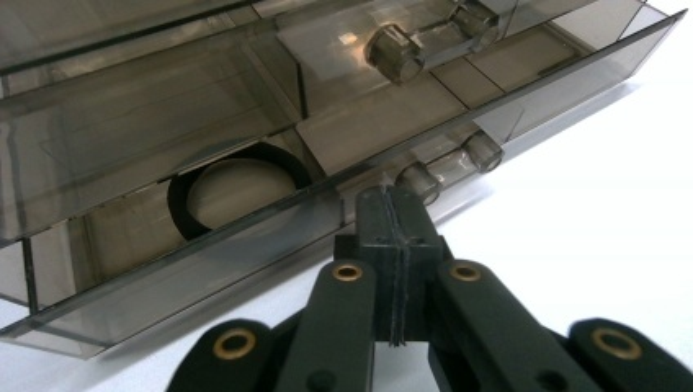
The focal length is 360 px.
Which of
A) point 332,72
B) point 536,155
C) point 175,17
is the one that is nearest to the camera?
point 175,17

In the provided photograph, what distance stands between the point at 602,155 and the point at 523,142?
3.1 centimetres

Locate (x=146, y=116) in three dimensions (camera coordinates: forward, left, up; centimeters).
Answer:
(7.1, 4.0, 1.6)

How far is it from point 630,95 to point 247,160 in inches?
6.71

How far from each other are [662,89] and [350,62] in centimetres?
16.4

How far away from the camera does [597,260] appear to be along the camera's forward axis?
11.8 cm

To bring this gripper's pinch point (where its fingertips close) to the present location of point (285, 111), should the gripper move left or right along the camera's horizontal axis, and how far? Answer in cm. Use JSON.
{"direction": "left", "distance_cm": 2.5}

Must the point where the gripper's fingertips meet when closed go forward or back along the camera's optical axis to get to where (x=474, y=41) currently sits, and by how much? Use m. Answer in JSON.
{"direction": "back", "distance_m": 0.021}

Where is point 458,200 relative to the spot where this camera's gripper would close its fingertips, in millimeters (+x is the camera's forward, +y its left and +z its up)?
(16, -31, 6)

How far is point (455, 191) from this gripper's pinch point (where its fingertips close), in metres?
0.04

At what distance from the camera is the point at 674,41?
0.595 ft

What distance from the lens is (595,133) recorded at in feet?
0.48

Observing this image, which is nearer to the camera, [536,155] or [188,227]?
[188,227]

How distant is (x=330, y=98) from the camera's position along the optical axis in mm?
94

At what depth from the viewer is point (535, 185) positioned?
0.13 m

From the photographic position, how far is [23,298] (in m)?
0.08

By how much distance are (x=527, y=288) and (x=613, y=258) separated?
34 mm

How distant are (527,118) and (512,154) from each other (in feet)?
0.06

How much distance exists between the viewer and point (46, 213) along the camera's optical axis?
75 millimetres

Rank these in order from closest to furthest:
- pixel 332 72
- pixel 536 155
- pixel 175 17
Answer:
pixel 175 17, pixel 332 72, pixel 536 155

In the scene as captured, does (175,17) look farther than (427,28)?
No

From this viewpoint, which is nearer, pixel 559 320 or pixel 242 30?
pixel 242 30

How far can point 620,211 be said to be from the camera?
0.13m

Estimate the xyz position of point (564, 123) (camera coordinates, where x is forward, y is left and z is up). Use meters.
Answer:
(0.150, -0.093, 0.031)

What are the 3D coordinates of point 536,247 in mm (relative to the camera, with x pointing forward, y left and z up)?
(120, -65, -17)

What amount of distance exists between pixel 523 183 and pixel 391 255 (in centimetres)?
8.6

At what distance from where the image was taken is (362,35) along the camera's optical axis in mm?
83
